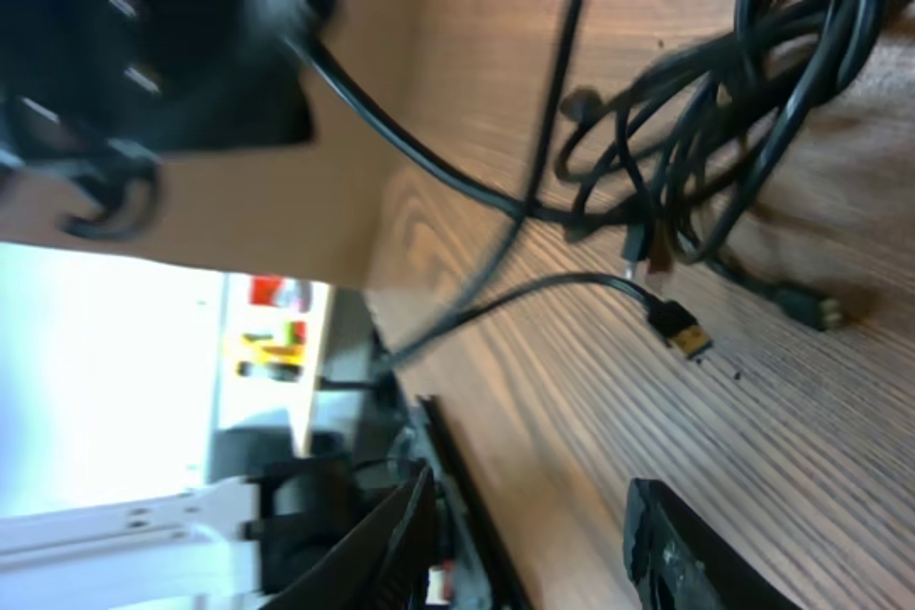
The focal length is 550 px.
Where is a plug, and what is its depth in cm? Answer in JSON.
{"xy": [807, 305], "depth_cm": 20.4}
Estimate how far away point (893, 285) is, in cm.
18.3
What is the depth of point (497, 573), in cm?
38.7
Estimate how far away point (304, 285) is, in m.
2.105
